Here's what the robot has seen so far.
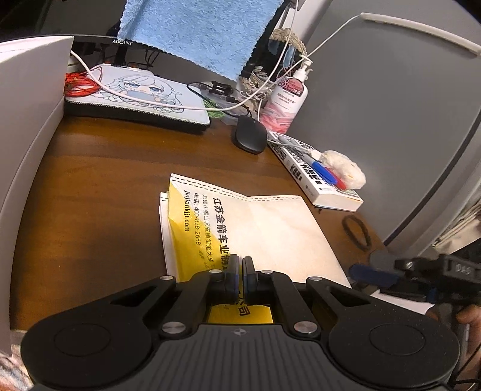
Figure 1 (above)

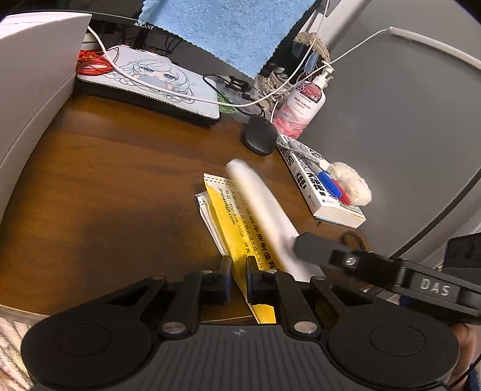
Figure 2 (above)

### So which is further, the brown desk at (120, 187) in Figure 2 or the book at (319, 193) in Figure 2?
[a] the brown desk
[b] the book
[b]

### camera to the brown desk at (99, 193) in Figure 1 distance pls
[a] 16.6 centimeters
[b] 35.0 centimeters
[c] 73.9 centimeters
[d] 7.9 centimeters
[a]

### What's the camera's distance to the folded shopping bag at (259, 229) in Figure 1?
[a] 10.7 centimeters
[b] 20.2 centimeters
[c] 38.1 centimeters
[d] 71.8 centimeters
[b]

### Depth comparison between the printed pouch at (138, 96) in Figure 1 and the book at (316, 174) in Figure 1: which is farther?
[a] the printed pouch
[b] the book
[b]

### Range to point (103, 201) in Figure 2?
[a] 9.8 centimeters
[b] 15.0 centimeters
[b]

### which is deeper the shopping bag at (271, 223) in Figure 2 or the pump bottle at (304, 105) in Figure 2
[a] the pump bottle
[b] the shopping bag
[a]

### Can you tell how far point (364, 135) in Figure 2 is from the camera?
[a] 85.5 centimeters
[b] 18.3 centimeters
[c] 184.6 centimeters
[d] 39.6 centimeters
[d]

